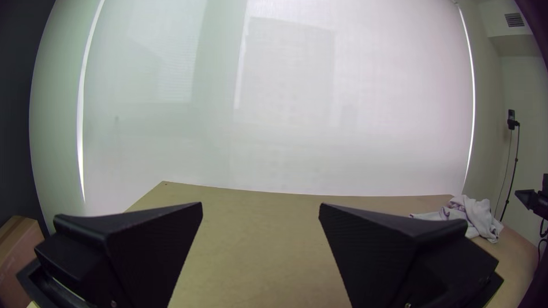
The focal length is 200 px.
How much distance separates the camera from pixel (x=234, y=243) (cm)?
The depth is 31.1cm.

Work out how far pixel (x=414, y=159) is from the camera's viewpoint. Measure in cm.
Somewhere near 64.7cm.

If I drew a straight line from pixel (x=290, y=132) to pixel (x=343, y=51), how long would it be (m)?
0.318m

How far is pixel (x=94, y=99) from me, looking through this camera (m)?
Close to 0.465m.

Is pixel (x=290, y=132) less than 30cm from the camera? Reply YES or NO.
NO

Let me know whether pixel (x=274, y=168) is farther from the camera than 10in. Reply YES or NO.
YES

